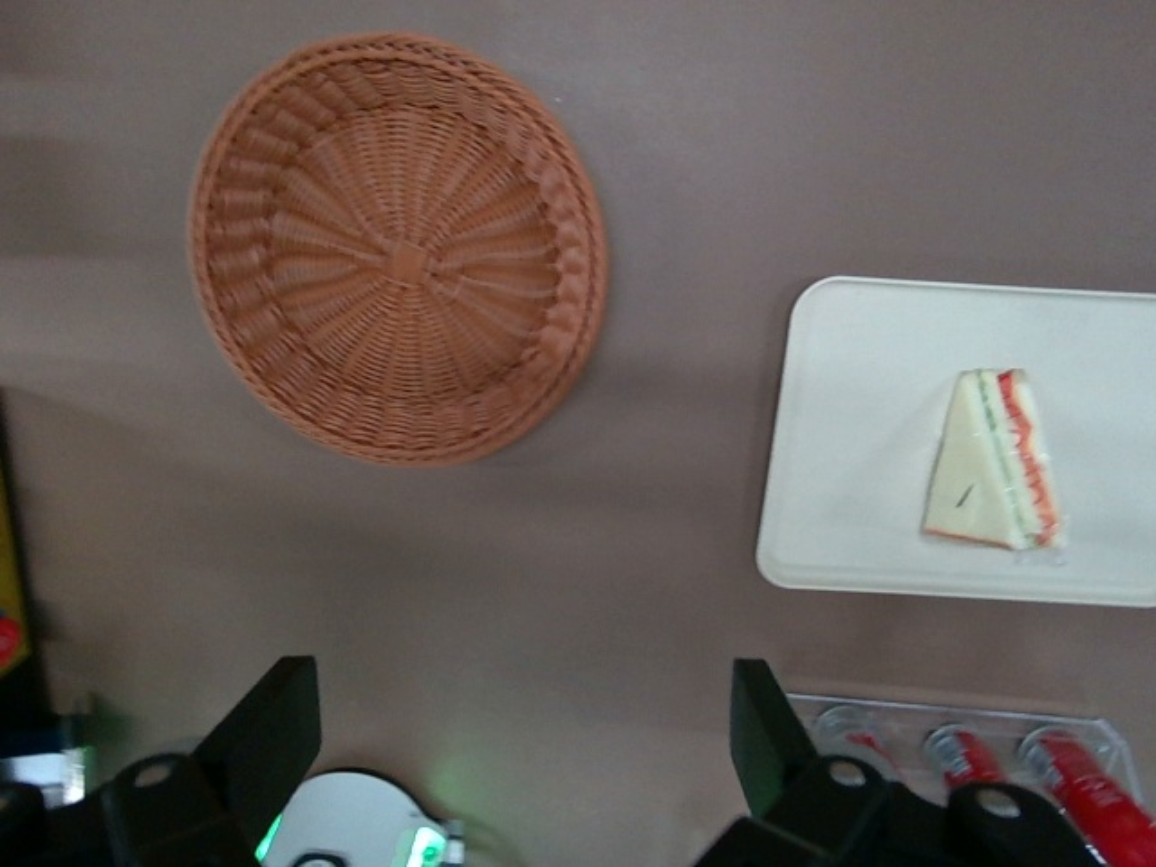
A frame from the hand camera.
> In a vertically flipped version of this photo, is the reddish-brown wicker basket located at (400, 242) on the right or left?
left
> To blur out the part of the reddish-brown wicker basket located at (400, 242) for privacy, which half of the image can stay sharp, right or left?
right
